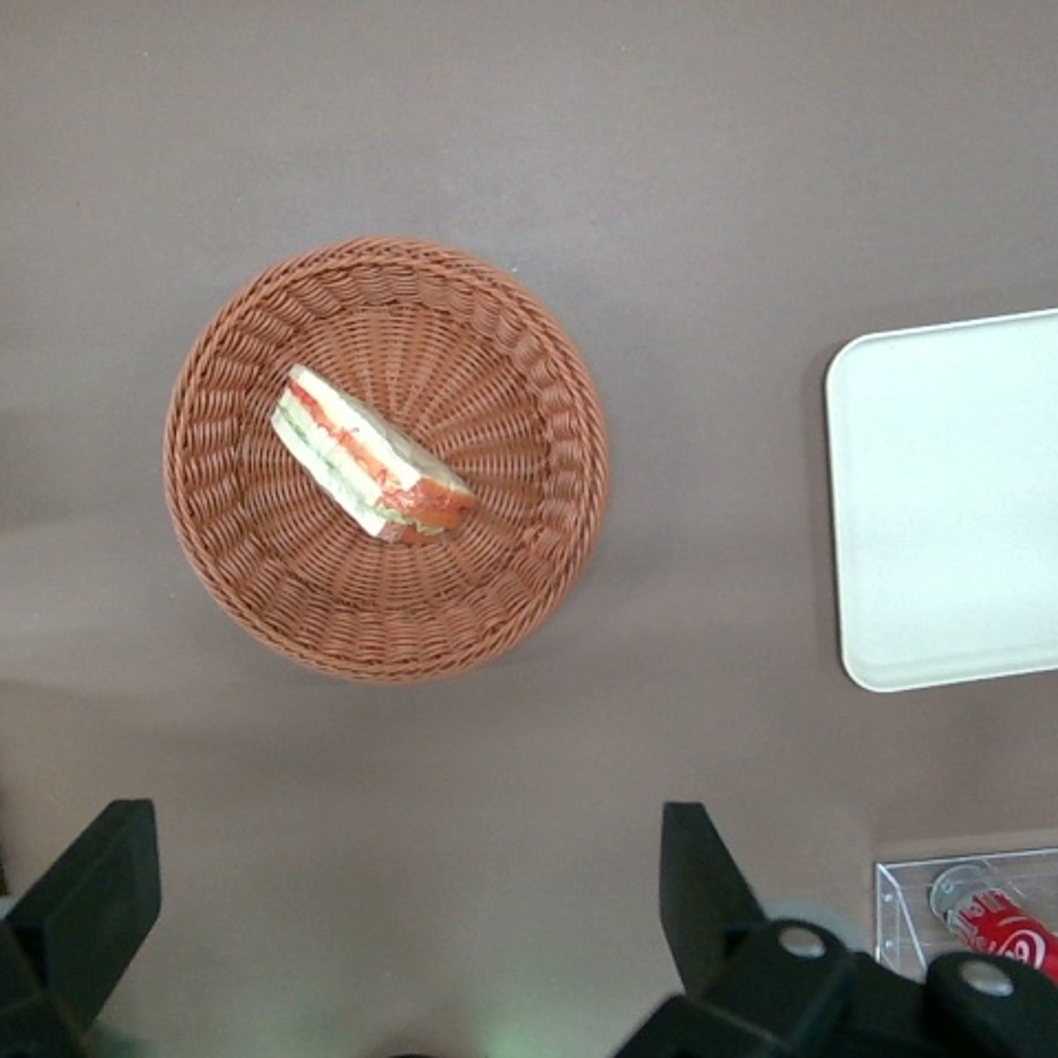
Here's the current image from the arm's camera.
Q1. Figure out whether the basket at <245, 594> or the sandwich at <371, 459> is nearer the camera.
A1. the sandwich

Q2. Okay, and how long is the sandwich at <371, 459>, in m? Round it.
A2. 0.14 meters

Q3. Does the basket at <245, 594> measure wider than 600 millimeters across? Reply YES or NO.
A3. NO

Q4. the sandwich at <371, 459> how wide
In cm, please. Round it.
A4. 5 centimeters

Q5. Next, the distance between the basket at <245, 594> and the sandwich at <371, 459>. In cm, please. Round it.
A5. 16 centimeters

